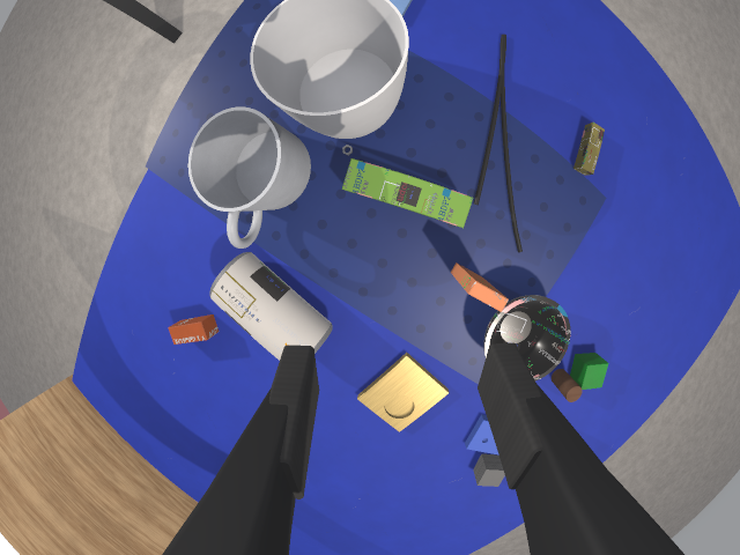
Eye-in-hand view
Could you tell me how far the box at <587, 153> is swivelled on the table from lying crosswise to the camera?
About 70 deg

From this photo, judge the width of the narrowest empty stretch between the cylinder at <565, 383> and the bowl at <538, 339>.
About 0.042 m

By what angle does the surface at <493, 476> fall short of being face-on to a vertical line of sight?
About 0 deg

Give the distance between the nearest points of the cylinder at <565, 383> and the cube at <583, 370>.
About 0.006 m

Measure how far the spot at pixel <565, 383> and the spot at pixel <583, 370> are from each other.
About 0.028 m

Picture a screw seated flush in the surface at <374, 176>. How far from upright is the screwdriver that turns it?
About 0 deg

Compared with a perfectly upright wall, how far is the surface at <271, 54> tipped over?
About 1 deg

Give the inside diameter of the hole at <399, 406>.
About 0.036 m

